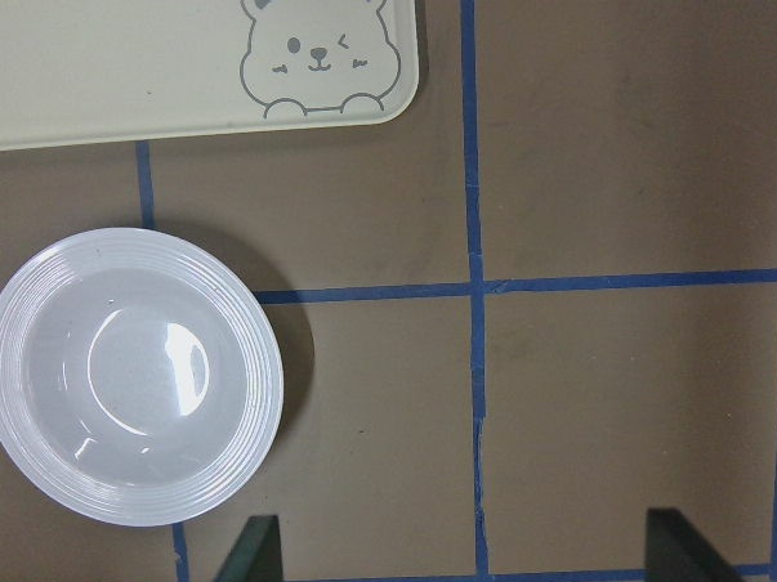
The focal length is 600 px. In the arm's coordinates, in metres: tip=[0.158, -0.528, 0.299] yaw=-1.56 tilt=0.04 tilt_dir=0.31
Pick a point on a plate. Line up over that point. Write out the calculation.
Plate: at (258, 374)
Going straight down, the gripper lands at: (437, 356)
Offset right in the picture ~ -0.131 m
Offset up in the picture ~ -0.007 m
Picture right, in the arm's axes = (cos(yaw), sin(yaw)) = (cos(-1.56), sin(-1.56)) = (0.011, -1.000)
Picture up, in the arm's axes = (-sin(yaw), cos(yaw)) = (1.000, 0.011)
Move = offset right * picture right + offset up * picture up = -0.131 * (0.011, -1.000) + (-0.007) * (1.000, 0.011) = (-0.008, 0.131) m
Goal = tip + move = (0.158, -0.528) + (-0.008, 0.131) = (0.150, -0.397) m
Distance to move = sqrt((-0.008)**2 + 0.131**2) = 0.131 m
Lined up before moving (within 0.02 m)? 0.131 >= 0.02, so no
